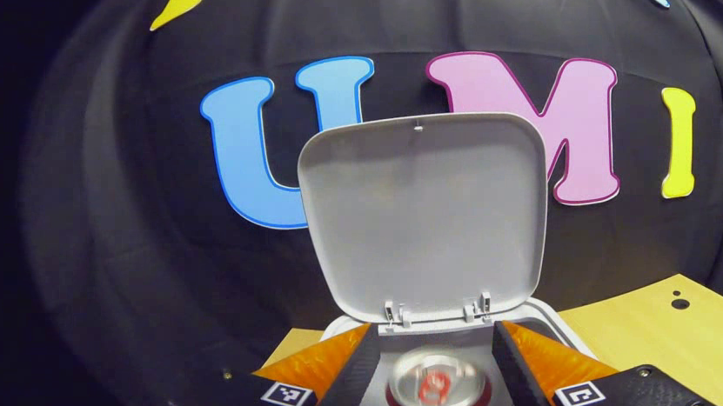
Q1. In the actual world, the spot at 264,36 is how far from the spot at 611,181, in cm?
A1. Approx. 72.9 cm.

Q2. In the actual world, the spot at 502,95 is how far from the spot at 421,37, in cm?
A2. Approx. 17.4 cm.

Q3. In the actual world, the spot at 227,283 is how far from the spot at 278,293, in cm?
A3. Approx. 15.0 cm.

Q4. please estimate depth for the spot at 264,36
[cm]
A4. Approx. 41.8 cm.

